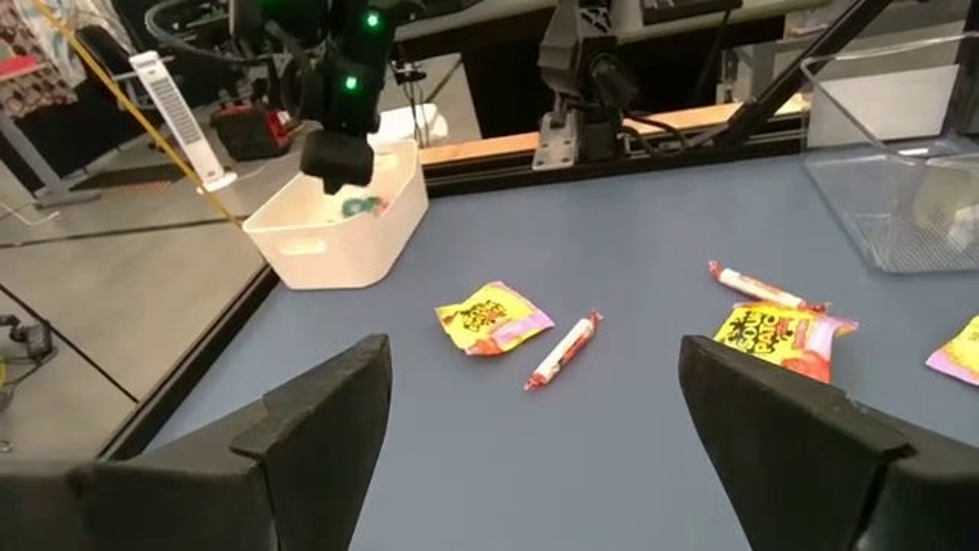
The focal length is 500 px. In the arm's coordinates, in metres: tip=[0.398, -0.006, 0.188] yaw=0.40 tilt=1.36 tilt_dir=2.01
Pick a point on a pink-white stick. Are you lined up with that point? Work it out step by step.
Pink-white stick: at (563, 351)
Going straight down, the gripper lands: below the picture
Gap right in the picture ≈ 0.006 m
Gap up in the picture ≈ 0.197 m
Picture right, in the arm's axes = (cos(yaw), sin(yaw)) = (cos(0.40), sin(0.40)) = (0.921, 0.389)
Picture up, in the arm's axes = (-sin(yaw), cos(yaw)) = (-0.389, 0.921)
Move = gap right × picture right + gap up × picture up = 0.006 × (0.921, 0.389) + 0.197 × (-0.389, 0.921) = (-0.071, 0.184) m
New position = tip + move = (0.398, -0.006) + (-0.071, 0.184) = (0.327, 0.178) m
Distance to move = √((-0.071)² + 0.184²) = 0.197 m
Lined up (within 0.02 m)? 0.197 ≥ 0.02, so no
